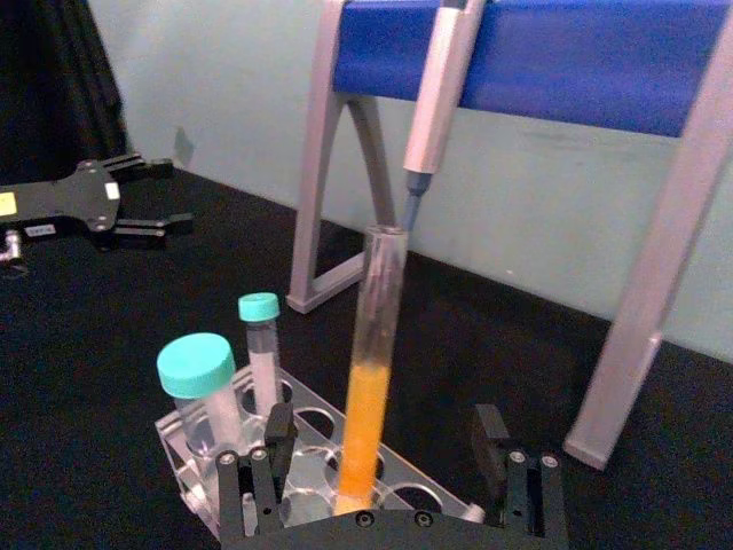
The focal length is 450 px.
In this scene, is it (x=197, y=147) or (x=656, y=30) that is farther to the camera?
(x=197, y=147)

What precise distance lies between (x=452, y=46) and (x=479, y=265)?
276 millimetres

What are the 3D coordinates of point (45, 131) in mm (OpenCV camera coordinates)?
(-624, -282, 874)

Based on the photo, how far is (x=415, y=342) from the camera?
41.0cm

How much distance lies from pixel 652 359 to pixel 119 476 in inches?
16.56

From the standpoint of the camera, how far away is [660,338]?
401 mm

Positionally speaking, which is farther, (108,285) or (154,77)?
(154,77)

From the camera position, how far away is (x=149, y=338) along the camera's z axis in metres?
0.418

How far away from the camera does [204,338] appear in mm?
229

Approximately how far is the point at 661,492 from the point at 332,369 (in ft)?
0.797

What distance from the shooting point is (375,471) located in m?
0.222

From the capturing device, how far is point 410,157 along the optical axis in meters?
0.306

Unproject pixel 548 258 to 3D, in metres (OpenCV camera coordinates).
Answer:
(0.185, -0.017, 0.452)

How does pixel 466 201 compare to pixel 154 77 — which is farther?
pixel 154 77

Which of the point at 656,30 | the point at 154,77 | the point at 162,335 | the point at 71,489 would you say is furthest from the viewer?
the point at 154,77

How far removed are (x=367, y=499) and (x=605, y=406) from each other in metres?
0.167

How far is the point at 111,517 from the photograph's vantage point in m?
0.271

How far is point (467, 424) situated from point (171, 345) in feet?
0.710

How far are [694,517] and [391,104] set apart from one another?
43.9cm

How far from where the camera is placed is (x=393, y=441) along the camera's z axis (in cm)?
31.9

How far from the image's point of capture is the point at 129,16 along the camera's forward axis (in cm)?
74.9

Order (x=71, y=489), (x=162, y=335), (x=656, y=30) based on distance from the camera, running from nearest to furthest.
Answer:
(x=656, y=30) < (x=71, y=489) < (x=162, y=335)

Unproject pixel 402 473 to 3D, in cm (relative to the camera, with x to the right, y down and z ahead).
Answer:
(1.9, 9.6, 21.8)
